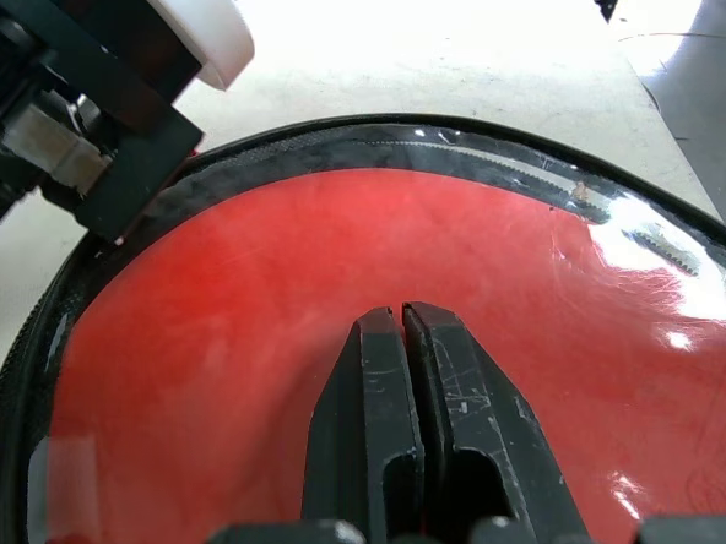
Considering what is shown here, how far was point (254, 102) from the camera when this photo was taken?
216mm

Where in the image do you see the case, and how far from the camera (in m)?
(267,290), 0.116 m

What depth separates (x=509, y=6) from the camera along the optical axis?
11.30 inches

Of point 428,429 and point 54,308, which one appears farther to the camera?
point 54,308

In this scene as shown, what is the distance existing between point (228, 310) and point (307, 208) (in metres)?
0.039

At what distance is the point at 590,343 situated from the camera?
0.111m

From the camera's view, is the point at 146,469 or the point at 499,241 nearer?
the point at 146,469

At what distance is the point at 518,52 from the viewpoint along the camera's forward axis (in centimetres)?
25.2

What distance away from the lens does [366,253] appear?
0.412 feet

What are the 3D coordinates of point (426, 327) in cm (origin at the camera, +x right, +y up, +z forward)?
(1.1, -1.0, 8.4)

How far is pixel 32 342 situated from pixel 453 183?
0.116 metres

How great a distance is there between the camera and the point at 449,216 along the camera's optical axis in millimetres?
136

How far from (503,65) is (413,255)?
0.165 m

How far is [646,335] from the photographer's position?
0.112 m

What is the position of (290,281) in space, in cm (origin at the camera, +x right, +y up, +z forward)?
(-1.8, -0.2, 11.9)

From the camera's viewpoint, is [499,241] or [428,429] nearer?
[428,429]

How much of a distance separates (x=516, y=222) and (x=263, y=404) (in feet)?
0.278

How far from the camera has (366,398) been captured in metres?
0.067
